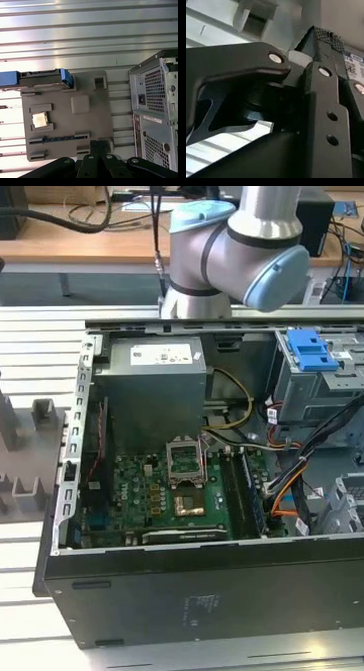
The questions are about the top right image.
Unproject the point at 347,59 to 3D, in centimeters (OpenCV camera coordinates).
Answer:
(7.9, -3.1, 34.7)

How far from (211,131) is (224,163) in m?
0.030

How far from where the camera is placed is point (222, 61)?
102mm

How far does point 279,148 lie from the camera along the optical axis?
88mm

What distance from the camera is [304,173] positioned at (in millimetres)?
74

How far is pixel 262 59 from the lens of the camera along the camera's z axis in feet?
0.370

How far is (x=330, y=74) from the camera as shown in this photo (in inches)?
4.92

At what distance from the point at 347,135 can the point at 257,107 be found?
0.035 m

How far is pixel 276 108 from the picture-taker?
116 mm

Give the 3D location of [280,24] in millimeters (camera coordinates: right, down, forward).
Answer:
(7, -75, 375)

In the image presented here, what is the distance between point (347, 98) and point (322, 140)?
0.137ft

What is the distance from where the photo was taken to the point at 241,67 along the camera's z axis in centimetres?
10.4

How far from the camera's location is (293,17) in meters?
0.368

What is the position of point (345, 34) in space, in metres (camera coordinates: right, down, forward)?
(0.081, -0.063, 0.370)

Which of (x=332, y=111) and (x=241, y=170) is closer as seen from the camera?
(x=241, y=170)

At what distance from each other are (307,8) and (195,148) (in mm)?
305

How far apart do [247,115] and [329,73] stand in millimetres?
36

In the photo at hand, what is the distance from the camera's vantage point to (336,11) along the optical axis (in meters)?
0.356
